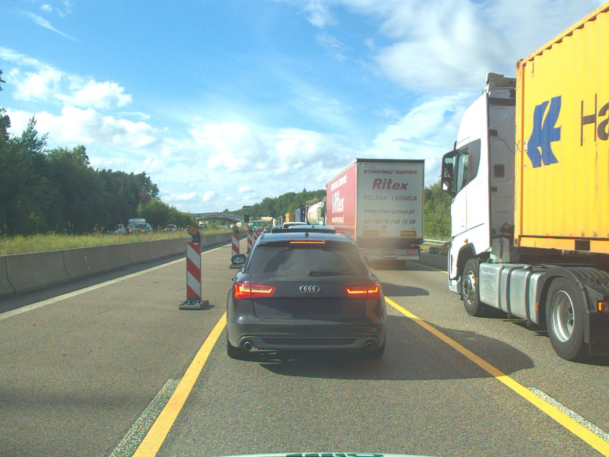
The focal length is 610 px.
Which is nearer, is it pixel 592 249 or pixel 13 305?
pixel 592 249

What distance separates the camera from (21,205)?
203ft

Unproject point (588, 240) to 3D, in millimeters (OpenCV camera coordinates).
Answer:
(3269, 125, 7082)

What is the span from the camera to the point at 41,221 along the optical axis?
70.6 metres

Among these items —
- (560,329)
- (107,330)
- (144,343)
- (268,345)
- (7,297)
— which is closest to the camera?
(268,345)

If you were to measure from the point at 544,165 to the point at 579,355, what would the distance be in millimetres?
2459

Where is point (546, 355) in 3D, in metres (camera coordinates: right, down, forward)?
(2.95, 1.48, 7.51)

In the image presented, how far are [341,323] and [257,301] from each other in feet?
2.97

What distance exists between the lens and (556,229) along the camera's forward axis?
309 inches

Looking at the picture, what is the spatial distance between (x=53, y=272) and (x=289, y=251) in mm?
11317

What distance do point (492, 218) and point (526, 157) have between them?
151 centimetres

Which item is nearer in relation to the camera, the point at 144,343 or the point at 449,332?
the point at 144,343

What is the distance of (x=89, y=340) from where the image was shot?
8.23 metres

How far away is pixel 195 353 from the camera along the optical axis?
739 centimetres

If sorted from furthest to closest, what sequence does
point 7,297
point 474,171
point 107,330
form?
1. point 7,297
2. point 474,171
3. point 107,330

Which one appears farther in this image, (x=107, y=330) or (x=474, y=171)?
(x=474, y=171)

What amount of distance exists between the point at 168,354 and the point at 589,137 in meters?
5.49

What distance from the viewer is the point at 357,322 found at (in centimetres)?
638

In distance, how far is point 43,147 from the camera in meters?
76.9

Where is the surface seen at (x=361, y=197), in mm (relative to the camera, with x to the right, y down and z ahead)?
(2086, -1100, 22509)

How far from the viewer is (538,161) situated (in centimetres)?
845

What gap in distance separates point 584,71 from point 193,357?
553cm

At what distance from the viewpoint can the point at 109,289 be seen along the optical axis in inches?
583
